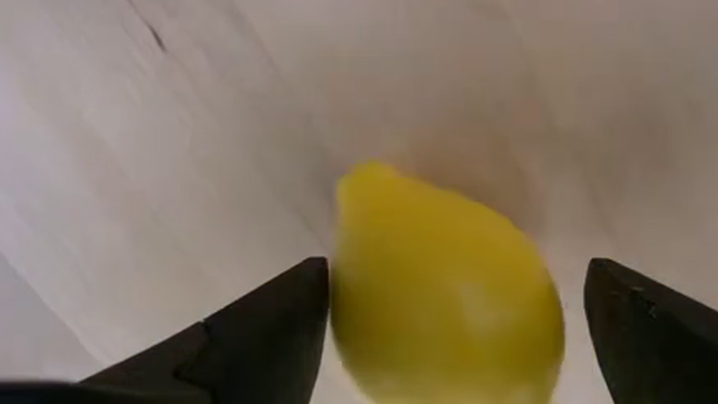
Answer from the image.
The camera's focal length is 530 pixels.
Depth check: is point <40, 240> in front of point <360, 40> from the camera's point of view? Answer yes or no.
no

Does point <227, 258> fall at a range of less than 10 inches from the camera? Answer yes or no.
yes

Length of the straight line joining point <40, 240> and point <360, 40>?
approximately 3.8 inches

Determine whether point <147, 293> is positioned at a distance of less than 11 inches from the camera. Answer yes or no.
yes

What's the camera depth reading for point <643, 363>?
approximately 3.2 inches

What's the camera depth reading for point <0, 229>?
approximately 5.6 inches

